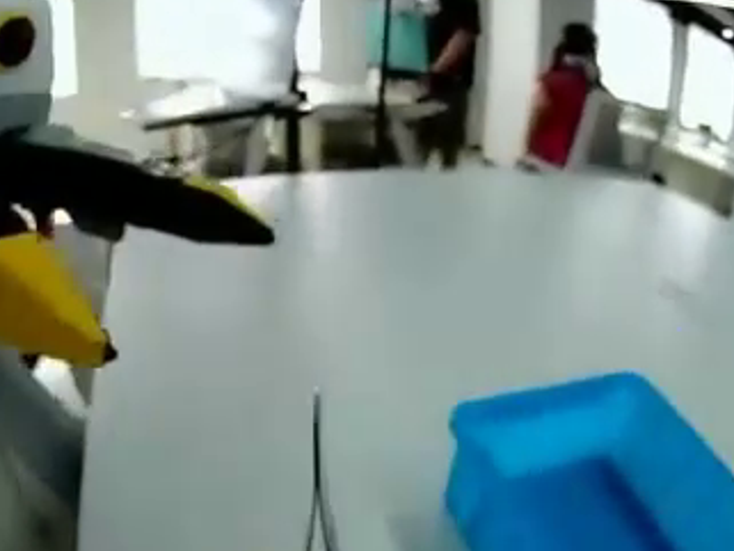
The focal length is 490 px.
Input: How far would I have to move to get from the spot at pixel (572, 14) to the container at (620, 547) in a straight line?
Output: Around 441cm.
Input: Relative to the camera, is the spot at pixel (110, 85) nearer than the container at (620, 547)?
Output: No.
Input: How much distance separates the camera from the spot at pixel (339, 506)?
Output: Around 21cm.
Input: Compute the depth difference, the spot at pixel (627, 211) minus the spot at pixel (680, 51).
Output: Around -355cm.
